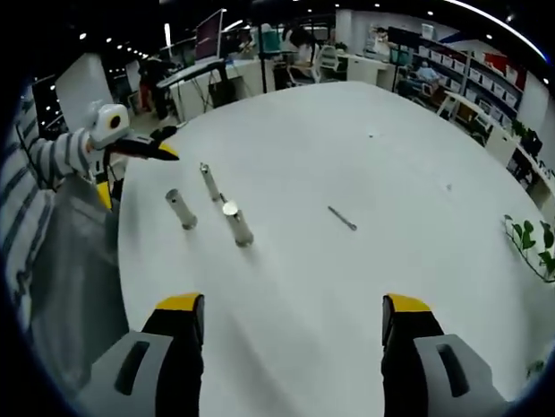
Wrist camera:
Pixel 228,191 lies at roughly 30.7 cm from the camera.
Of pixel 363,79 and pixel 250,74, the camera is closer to pixel 250,74.
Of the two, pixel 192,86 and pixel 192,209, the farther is pixel 192,86.
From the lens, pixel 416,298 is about 16.6 cm away.
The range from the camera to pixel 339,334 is 15.8 cm.
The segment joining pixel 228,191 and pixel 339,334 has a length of 26.2 cm.
